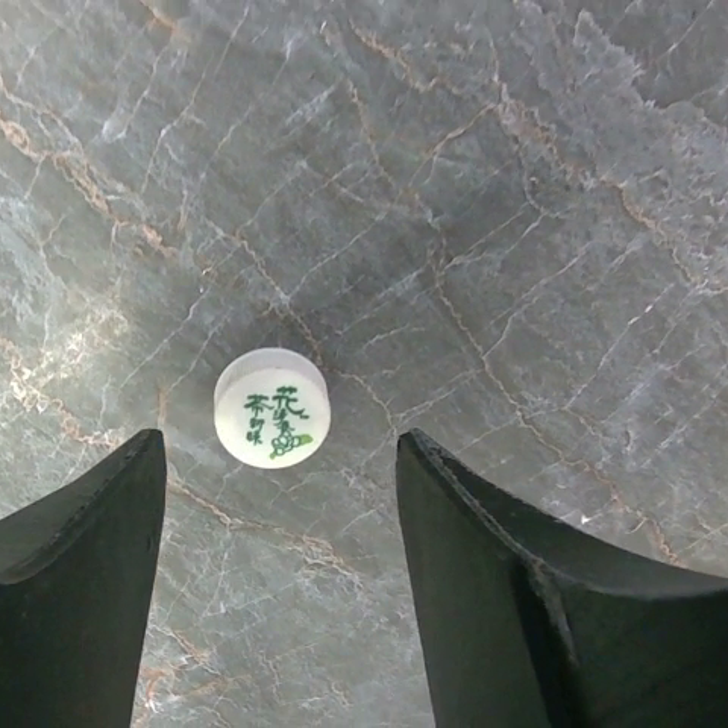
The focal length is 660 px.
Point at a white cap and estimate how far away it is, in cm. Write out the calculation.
Pixel: (270, 387)
Edges: (272, 349), (272, 467)
Apparent size = 467 - 349 = 118 px
True size ≈ 3.1 cm
Depth = focal length × true size / apparent size = 660 × 3.1 / 118 = 17.3 cm
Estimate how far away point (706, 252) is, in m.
0.164
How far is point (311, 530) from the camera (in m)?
0.195
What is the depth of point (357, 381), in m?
0.174
